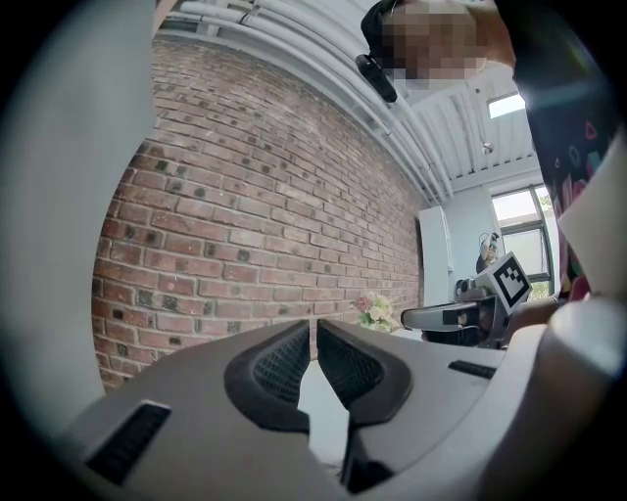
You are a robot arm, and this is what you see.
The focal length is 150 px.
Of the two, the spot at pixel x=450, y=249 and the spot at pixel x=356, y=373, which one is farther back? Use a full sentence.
Of the spot at pixel x=450, y=249 and the spot at pixel x=356, y=373, the one with the larger depth is the spot at pixel x=450, y=249.
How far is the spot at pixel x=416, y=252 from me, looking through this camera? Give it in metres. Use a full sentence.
Seen from the camera, the spot at pixel x=416, y=252 lies at a depth of 1.49 meters.
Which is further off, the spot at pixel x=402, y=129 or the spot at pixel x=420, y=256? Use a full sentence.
Comparing how far the spot at pixel x=402, y=129 and the spot at pixel x=420, y=256 are from the camera, the farther is the spot at pixel x=420, y=256.
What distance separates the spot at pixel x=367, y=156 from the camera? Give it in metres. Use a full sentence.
From where the picture was taken, the spot at pixel x=367, y=156 is about 1.13 meters away.
